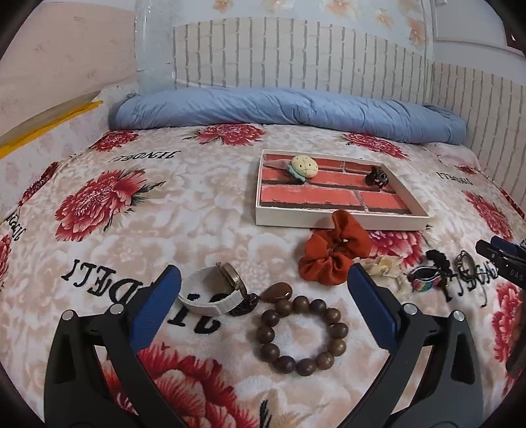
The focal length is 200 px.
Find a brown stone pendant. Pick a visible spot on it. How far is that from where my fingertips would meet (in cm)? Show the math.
Where the fingertips would meet: at (262, 262), depth ≈ 13.1 cm
Brown stone pendant: at (278, 291), depth ≈ 21.7 cm
Ahead = object depth - fingertip depth = 21.7 - 13.1 = 8.6 cm
Right of the fingertips ≈ 1.8 cm
Down from the fingertips ≈ 5.8 cm
Straight-line distance = √(ahead² + right² + down²) = √(8.6² + 1.8² + 5.8²) = 10.5 cm
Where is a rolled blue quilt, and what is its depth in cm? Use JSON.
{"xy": [279, 108], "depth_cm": 77.7}
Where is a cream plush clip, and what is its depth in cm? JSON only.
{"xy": [303, 166], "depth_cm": 41.0}
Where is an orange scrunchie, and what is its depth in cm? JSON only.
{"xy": [332, 253], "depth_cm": 23.6}
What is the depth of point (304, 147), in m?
0.601
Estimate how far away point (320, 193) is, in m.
0.387
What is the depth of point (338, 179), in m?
0.444
